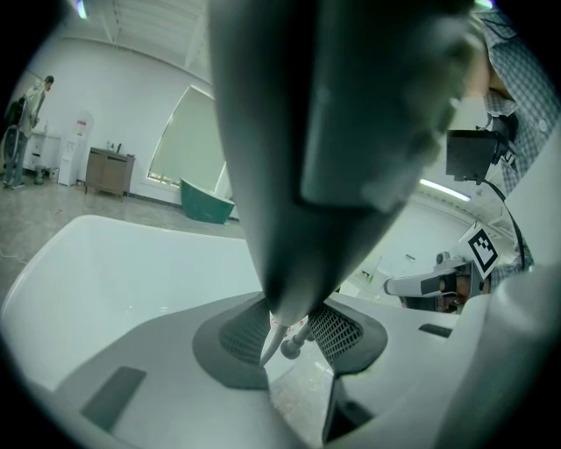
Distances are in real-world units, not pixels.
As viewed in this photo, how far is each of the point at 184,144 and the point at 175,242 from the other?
115.57 inches

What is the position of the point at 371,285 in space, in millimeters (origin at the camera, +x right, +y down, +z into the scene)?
(2127, 1485, 2713)

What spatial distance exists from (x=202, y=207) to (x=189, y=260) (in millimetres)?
2107

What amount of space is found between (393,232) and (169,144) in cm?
588.7

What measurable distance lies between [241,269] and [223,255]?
0.193 m

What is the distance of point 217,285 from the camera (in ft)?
2.574

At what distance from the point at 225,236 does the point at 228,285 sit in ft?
5.395

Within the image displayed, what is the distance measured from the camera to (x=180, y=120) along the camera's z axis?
1.932 metres

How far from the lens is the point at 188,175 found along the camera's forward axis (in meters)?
2.583

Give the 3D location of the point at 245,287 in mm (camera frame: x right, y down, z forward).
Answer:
(-292, 490, 956)

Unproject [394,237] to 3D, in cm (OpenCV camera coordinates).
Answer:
(308.6, 36.0, 307.5)

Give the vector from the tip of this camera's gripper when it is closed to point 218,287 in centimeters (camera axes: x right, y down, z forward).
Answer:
(-44.2, 36.9, 68.2)

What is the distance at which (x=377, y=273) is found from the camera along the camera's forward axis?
9.238ft

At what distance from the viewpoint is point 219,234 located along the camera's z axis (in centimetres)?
227.9

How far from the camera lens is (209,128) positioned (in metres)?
2.416

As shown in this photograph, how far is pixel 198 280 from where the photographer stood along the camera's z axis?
0.688m

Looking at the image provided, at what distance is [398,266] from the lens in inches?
112.16

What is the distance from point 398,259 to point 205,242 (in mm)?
4278

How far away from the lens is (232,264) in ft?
2.775
